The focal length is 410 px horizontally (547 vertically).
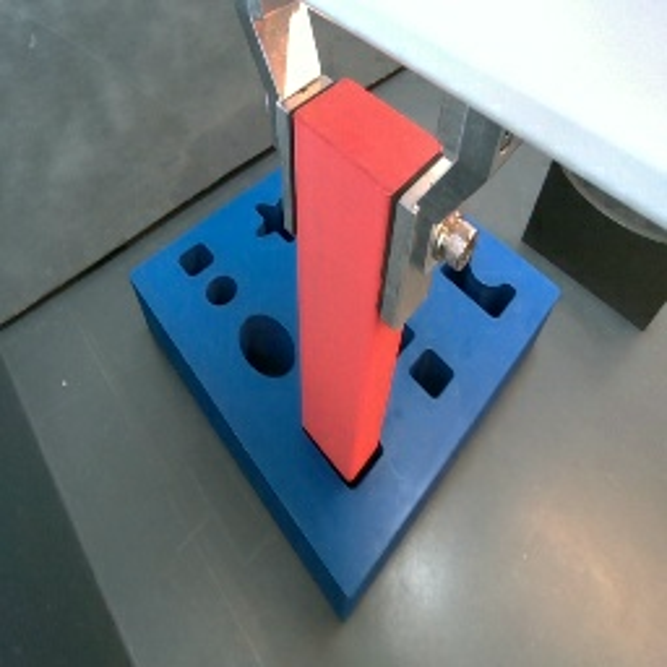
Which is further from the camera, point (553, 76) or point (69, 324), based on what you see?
point (69, 324)

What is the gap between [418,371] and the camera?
0.922 ft

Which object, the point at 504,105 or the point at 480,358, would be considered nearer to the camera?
the point at 504,105

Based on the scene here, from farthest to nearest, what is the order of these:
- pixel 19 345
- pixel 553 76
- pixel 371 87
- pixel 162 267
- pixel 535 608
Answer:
pixel 371 87 → pixel 19 345 → pixel 162 267 → pixel 535 608 → pixel 553 76

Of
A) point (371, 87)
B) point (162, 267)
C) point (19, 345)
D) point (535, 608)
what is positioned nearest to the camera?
point (535, 608)

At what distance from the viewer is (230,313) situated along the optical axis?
28.1cm

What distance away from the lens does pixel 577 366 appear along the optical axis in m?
0.327

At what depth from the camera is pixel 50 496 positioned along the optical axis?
0.854 ft

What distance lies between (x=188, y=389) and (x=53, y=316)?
139 millimetres

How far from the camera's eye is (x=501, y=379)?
10.31 inches

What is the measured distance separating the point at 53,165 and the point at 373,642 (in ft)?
1.218

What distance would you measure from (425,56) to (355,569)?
0.180 m

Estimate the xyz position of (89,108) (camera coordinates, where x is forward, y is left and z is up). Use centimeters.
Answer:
(35.6, 20.8, 15.1)

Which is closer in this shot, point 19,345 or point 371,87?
point 19,345

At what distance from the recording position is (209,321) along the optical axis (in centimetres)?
27.8

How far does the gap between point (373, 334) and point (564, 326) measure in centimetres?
26.9

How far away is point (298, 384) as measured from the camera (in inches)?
10.08

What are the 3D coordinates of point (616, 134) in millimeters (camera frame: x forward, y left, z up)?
(62, -44, 23)

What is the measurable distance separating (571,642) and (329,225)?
23.5cm

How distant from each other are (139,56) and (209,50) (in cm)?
6.9

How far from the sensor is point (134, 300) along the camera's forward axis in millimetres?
350

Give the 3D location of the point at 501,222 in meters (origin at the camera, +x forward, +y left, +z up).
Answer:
(0.408, -0.177, 0.086)

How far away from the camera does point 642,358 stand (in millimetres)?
332
